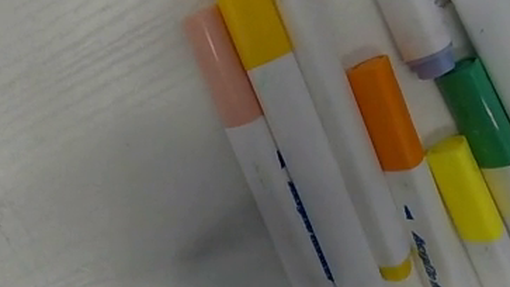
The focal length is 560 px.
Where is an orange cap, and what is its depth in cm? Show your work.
Location: (374, 85)
Opposite edges: (365, 61), (406, 169)
Apparent span = sqrt((406 - 365)**2 + (169 - 61)**2) = 116 px
Physical span ~ 3.1 cm
Distance from the camera = focal length * physical span / apparent span = 560 * 3.1 / 116 = 15.0 cm
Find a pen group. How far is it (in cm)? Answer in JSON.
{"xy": [367, 211], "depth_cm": 15.6}
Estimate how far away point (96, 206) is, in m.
0.159
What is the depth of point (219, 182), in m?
0.159
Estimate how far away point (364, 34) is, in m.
0.146
